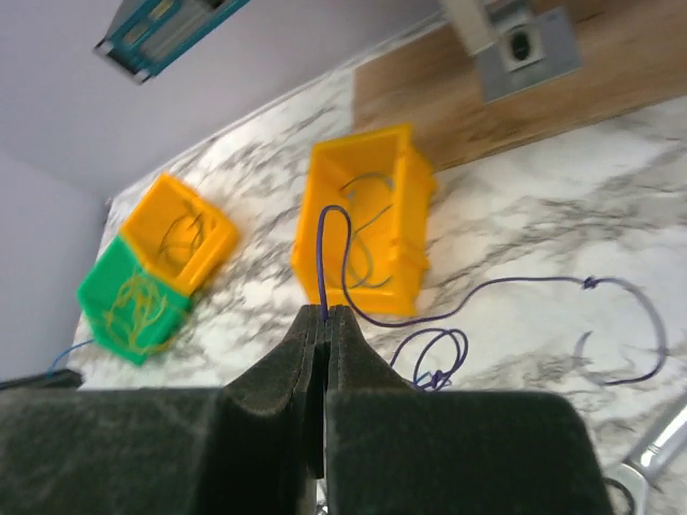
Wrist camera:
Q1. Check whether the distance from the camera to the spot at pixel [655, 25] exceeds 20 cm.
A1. yes

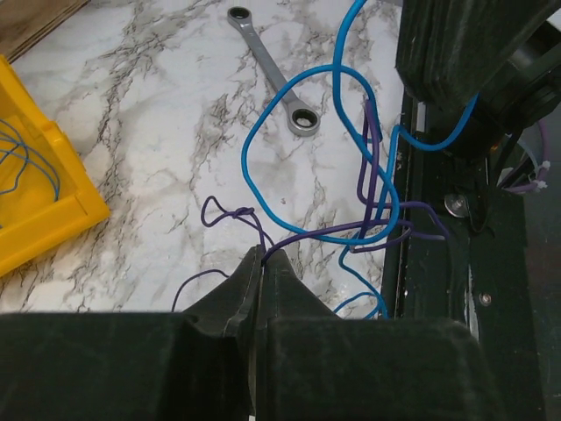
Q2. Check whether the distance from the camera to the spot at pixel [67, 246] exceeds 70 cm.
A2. no

